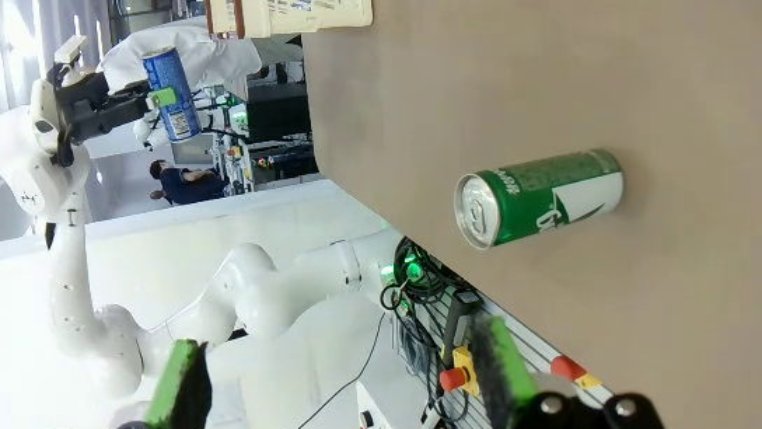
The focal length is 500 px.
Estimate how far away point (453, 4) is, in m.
0.53
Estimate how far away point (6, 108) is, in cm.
310.6
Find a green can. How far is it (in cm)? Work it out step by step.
Position in the image: (541, 196)
Edge pixels: (531, 162), (547, 229)
Span in pixels = √((547 − 531)² + (229 − 162)²) = 69 px
Physical span ≈ 4.8 cm
Depth = focal length × physical span ÷ span in pixels = 500 × 4.8 ÷ 69 = 34.8 cm
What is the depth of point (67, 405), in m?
1.88
